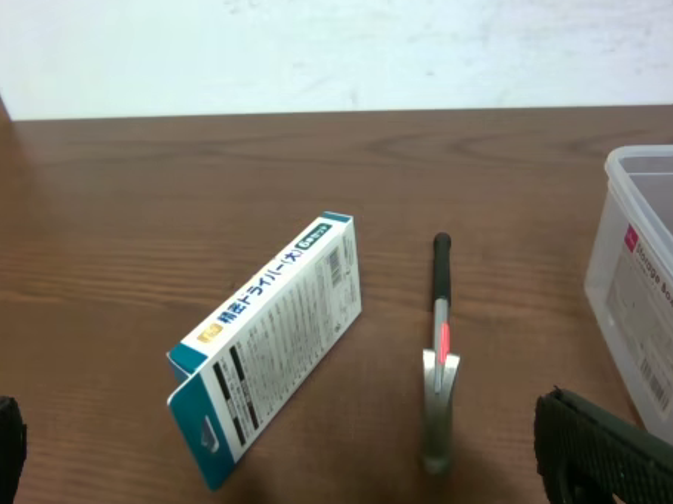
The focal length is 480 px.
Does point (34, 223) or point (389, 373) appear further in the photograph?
point (34, 223)

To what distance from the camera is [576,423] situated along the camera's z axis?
86 millimetres

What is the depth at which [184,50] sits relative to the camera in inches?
22.66

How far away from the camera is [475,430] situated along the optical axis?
0.863 feet

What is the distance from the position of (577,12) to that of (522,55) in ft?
0.206

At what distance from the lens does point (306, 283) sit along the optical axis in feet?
0.850

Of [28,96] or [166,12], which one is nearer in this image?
[166,12]

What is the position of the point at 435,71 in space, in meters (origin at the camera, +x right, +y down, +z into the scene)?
(0.114, -0.211, 0.569)

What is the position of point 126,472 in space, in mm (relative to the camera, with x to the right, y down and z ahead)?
(-112, 117, 247)

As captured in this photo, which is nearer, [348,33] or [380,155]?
[380,155]

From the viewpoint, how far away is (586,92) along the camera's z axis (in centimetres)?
57.1

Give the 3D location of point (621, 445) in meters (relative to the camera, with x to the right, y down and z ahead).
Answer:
(0.044, 0.030, 0.078)

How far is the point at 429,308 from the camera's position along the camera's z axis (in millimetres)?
335

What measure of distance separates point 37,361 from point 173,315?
0.308 ft

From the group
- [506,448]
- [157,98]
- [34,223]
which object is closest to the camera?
[506,448]

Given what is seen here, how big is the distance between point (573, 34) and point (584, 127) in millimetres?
101

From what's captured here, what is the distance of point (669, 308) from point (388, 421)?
14.4 cm

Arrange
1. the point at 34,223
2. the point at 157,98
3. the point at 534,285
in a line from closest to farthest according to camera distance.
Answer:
the point at 534,285, the point at 34,223, the point at 157,98

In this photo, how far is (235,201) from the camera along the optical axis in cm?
45.2

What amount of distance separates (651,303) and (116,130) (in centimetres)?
59.6

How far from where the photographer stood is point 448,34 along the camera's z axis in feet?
1.781

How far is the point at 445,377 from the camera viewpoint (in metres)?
0.227

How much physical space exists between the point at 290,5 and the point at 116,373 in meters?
0.438
